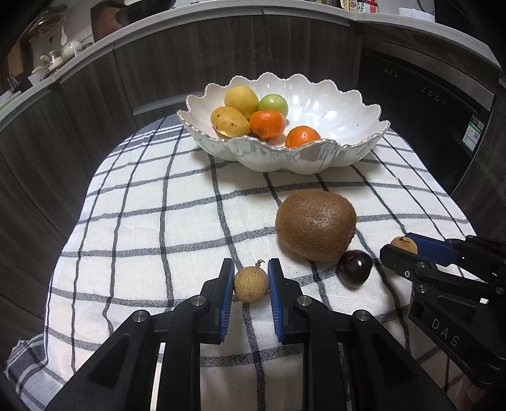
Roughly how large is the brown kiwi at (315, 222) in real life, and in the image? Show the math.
Real size ≈ 5.1 cm
Endpoints: (306, 258), (323, 191)
Apparent size = √((323 - 306)² + (258 - 191)²) = 69 px
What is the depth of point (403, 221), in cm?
16.8
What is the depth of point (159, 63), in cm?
51.8
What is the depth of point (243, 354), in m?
0.11
